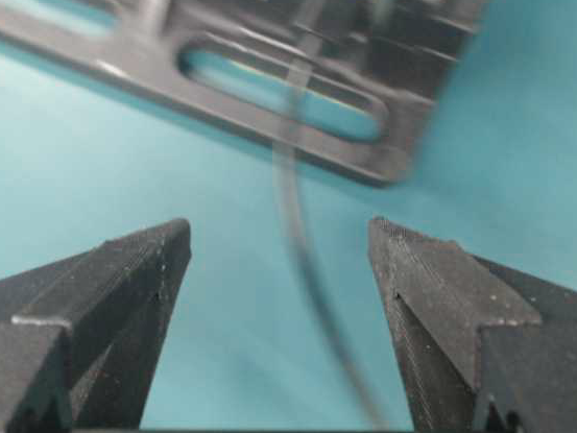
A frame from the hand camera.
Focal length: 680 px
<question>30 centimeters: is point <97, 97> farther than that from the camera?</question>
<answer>no</answer>
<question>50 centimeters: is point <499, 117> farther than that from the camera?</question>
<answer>no</answer>
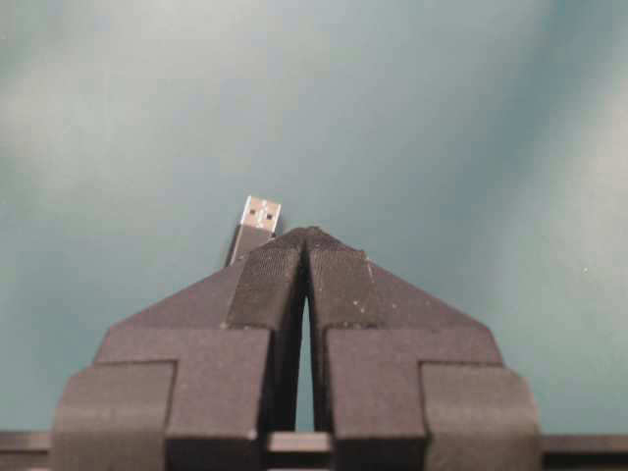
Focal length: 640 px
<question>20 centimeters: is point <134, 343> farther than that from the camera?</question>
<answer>no</answer>
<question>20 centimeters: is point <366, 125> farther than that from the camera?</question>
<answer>yes</answer>
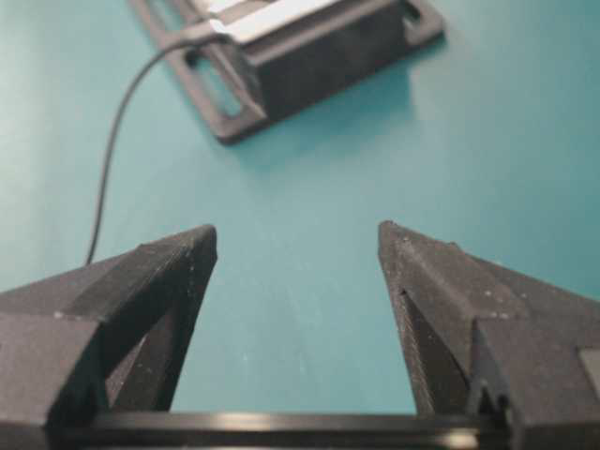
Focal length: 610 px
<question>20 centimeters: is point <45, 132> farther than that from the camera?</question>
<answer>yes</answer>
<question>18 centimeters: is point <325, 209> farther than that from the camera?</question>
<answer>yes</answer>
